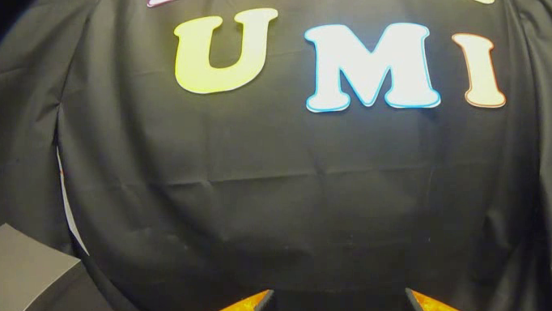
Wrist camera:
Say which is nearer to the lens: pixel (450,244) or pixel (193,246). Pixel (450,244).
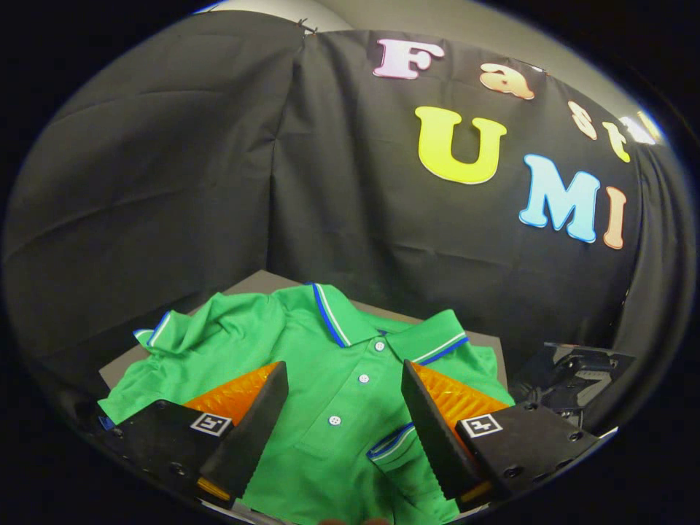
Say which is nearer to the lens: the worktop seen at (262,281) or pixel (485,292). The worktop seen at (262,281).
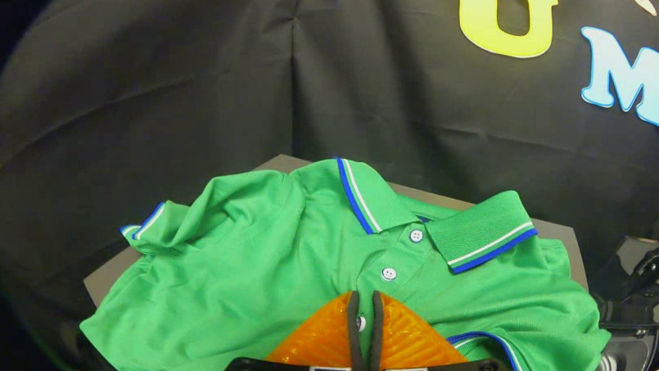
Say which is nearer to the lens: the black cloth wall seen at (210,48) or the grey table seen at (566,233). The grey table.
